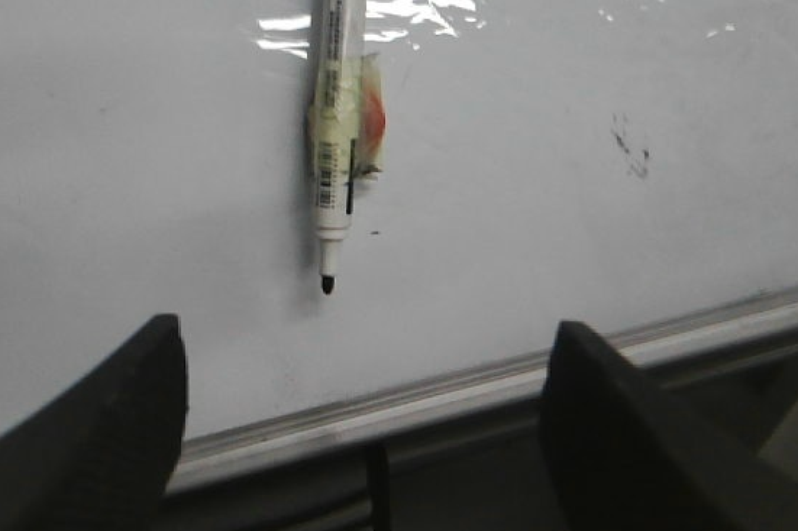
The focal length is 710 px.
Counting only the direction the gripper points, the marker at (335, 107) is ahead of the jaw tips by 14.1 cm.
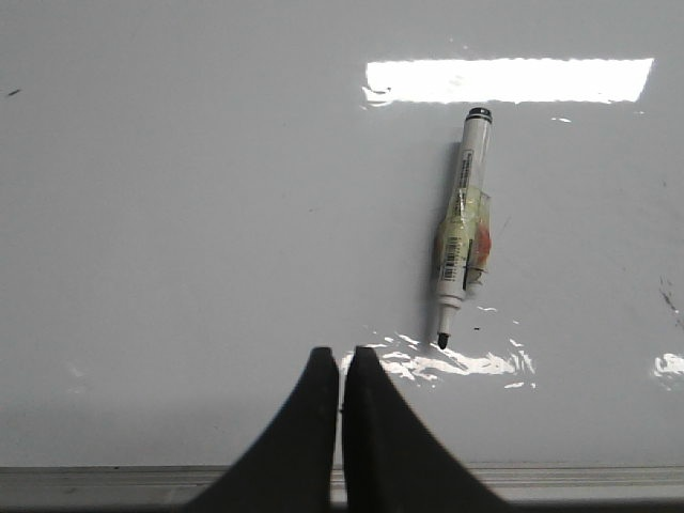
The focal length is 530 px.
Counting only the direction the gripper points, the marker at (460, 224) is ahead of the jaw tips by 16.0 cm.
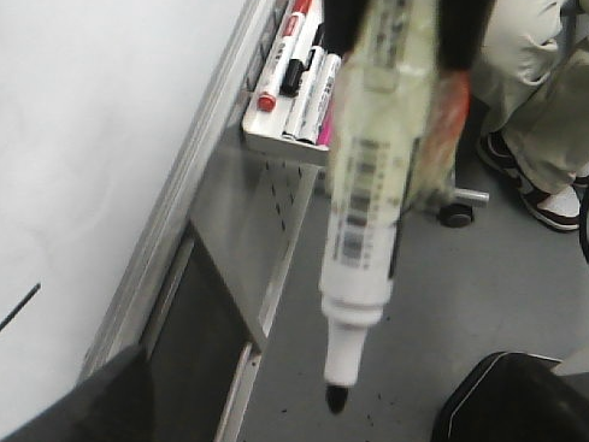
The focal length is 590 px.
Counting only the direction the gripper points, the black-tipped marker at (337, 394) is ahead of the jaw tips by 0.9 cm.
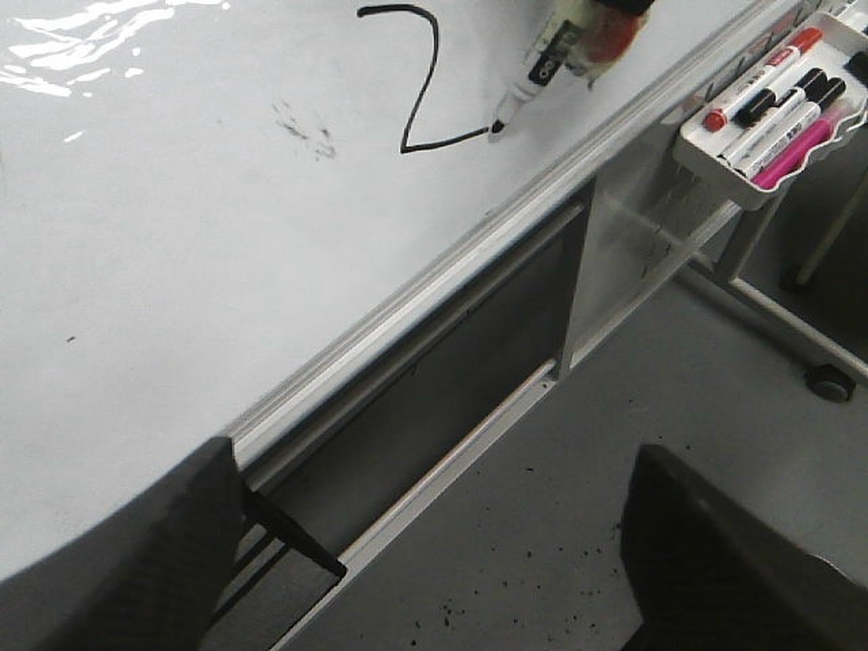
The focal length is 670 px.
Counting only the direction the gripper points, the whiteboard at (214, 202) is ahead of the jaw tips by 15.4 cm.
